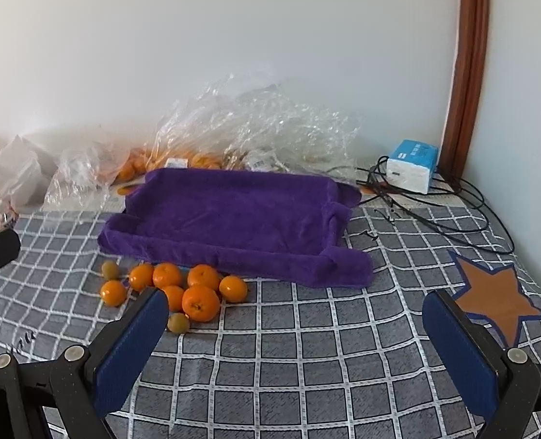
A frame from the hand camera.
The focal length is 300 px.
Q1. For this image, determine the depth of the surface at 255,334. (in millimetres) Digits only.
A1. 309

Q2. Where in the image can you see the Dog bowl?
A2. not in this picture

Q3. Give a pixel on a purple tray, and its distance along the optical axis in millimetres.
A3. 237,214, 477 millimetres

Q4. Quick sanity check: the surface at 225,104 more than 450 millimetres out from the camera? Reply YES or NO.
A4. YES

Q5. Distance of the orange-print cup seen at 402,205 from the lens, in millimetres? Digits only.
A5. not in the image

